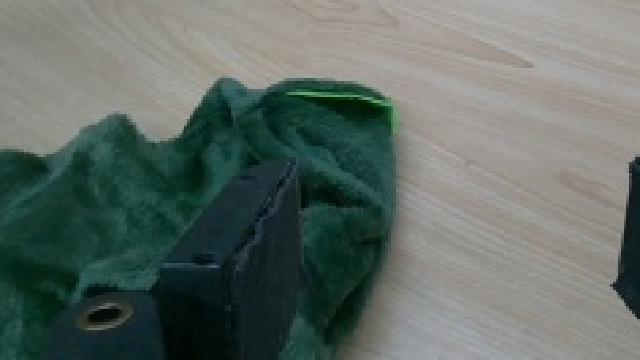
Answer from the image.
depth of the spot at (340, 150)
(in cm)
21.5
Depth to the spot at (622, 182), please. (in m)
0.209
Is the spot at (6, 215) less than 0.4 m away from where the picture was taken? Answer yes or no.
Yes.
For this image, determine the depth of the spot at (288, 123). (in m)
0.219
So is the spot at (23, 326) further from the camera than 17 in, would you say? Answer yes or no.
No.
